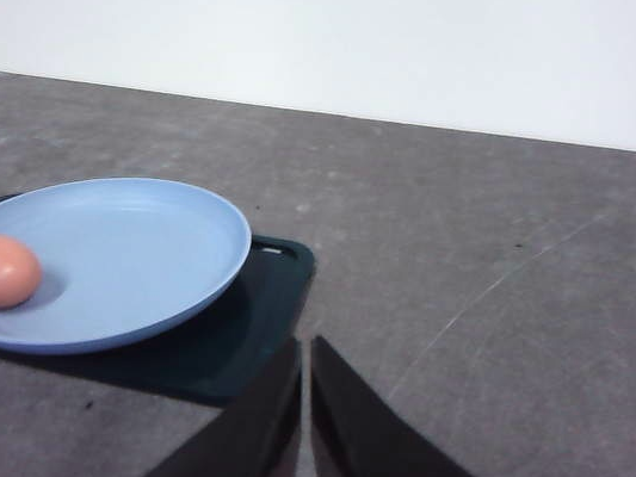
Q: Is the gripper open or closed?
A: Closed or nearly closed
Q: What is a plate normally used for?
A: A plate is normally used for holding or serving food.
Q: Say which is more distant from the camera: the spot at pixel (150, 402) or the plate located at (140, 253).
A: the plate located at (140, 253)
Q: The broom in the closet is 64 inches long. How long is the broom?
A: The broom is 64 inches long.
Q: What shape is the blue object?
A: The blue object is round.
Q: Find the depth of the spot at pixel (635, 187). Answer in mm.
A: 600 mm
